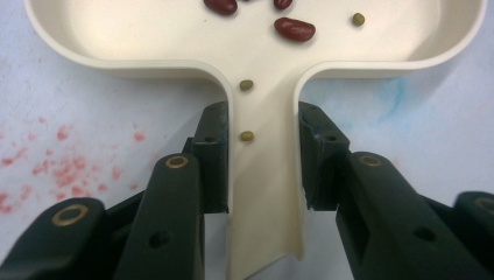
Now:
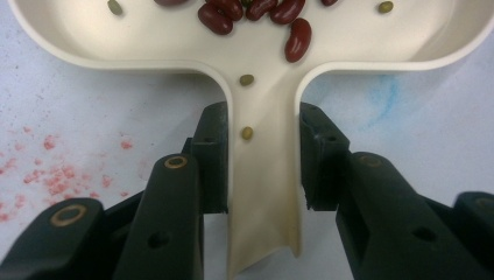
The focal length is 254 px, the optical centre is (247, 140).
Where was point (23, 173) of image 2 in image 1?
[33, 163]
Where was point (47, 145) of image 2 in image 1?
[60, 135]
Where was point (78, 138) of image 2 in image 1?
[92, 129]
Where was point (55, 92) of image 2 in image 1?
[73, 84]
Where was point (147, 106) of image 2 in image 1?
[162, 99]
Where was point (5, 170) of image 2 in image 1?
[15, 160]
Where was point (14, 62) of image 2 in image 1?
[38, 56]
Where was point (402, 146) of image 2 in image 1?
[413, 142]
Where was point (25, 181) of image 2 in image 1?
[33, 172]
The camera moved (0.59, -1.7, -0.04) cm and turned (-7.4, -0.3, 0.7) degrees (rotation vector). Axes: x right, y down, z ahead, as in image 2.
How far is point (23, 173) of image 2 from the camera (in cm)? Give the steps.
Match in image 1: (33, 163)
Lens distortion: small
Without the rotation = (33, 163) rotated by (7.4, 0.3, -0.7) degrees = (36, 133)
Parallax in y = 133 - 173 = -40 px
Pixels from centre = 133 - 140 = -7 px
Depth = (focal length · move down - pixels from centre · move ahead) / parallax = (254 · (-1.7) - (-7) · (-0.04)) / (-40) = (-431.8 - 0.28) / (-40) = -432.08 / (-40) = 10.8 cm
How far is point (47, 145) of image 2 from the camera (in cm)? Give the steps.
Match in image 1: (60, 135)
Lens distortion: small
Without the rotation = (60, 135) rotated by (7.4, 0.3, -0.7) degrees = (60, 104)
Parallax in y = 104 - 145 = -41 px
Pixels from centre = 104 - 140 = -36 px
Depth = (focal length · move down - pixels from centre · move ahead) / parallax = (254 · (-1.7) - (-36) · (-0.04)) / (-41) = (-431.8 - 1.44) / (-41) = -433.24 / (-41) = 10.6 cm
